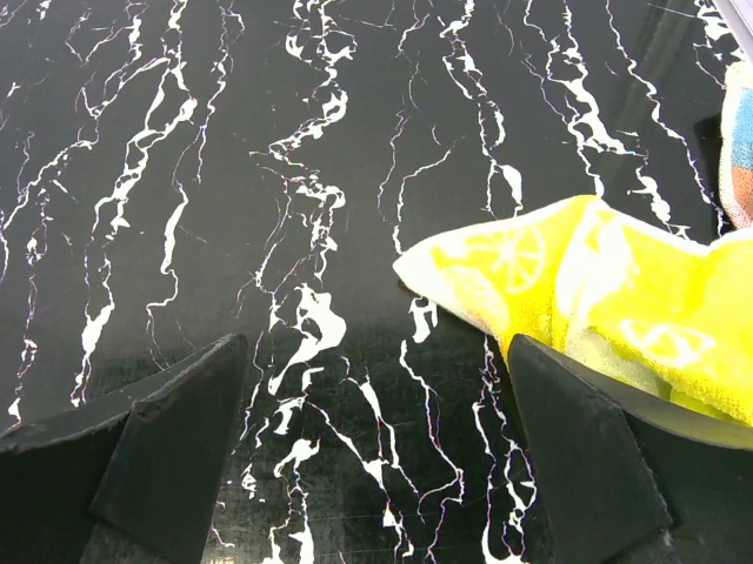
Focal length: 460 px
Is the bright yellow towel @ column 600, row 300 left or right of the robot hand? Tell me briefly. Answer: The answer is right.
